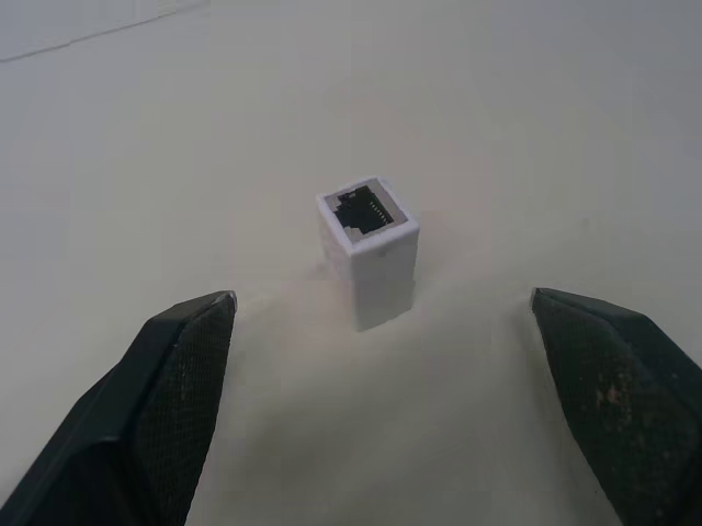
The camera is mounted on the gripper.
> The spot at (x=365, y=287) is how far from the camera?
Around 101 millimetres.
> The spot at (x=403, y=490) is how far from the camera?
Around 92 millimetres.
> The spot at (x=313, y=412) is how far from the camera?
Around 104 millimetres.
